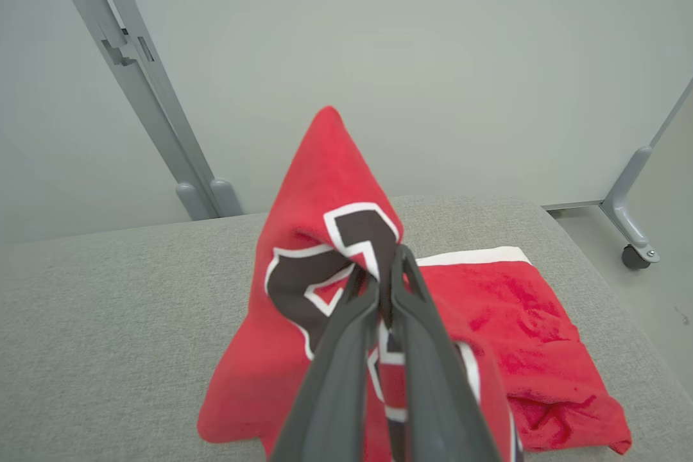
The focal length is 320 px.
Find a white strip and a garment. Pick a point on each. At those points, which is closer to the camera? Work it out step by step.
White strip: pixel (500, 254), depth ≈ 30.5 cm
Garment: pixel (332, 230), depth ≈ 9.1 cm
Compare the depths: 9.1 < 30.5
Closer to the camera: garment
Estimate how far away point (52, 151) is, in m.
0.551
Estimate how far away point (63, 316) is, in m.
0.281
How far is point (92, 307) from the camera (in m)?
0.288
